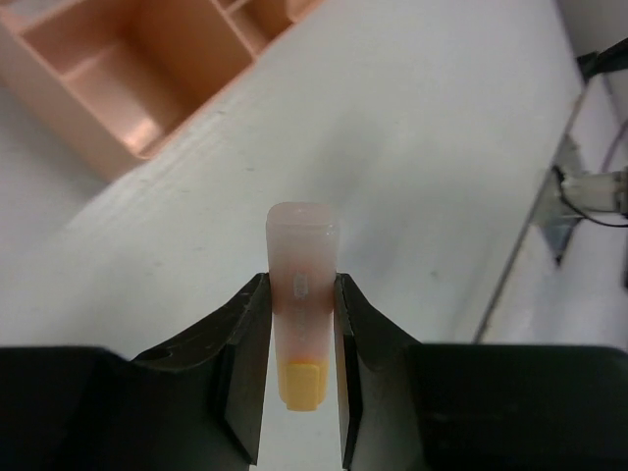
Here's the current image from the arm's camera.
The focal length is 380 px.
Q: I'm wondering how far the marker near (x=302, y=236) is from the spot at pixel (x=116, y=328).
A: About 168 millimetres.
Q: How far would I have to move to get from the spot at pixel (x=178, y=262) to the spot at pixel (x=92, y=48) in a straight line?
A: About 135 millimetres.
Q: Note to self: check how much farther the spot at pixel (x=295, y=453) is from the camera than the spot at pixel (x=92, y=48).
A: About 98 millimetres.
